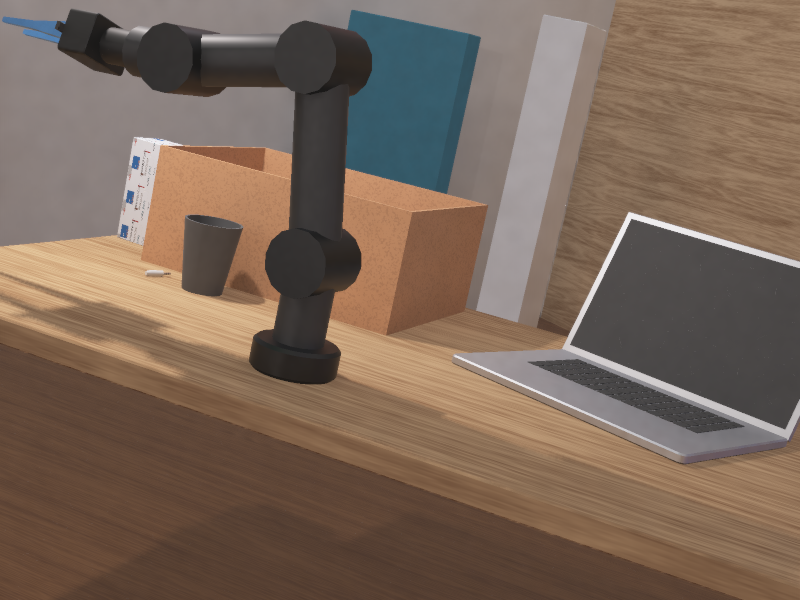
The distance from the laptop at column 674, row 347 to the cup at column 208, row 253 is 0.63 metres.
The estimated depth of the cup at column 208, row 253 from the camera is 1.66 metres.
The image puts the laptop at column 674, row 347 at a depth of 1.67 metres.
